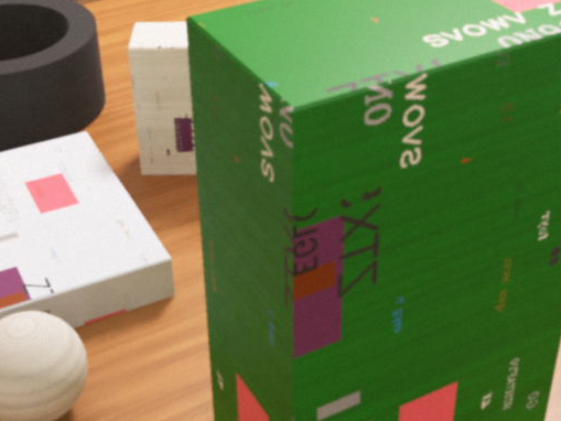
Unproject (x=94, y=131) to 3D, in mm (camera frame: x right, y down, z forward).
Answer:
(-105, -44, 559)

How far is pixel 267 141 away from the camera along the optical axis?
24.2 centimetres

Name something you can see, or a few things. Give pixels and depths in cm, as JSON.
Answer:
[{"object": "box", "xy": [31, 240], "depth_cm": 44.0}, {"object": "ball", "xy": [29, 369], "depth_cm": 35.5}]

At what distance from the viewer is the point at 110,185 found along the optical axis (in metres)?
0.475

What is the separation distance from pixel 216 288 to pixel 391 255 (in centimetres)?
6.7

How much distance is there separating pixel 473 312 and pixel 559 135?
0.060 meters

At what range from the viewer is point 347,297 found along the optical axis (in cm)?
26.6

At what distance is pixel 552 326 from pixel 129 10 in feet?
1.488

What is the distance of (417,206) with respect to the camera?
26.1cm

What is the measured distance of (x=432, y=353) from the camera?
0.298 m

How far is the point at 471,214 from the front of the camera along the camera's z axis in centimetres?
27.4

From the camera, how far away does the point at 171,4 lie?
0.700 metres

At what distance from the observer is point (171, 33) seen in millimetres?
490

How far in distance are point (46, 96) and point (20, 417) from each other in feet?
0.724

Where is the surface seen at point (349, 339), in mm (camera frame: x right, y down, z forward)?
(19, 36, 276)
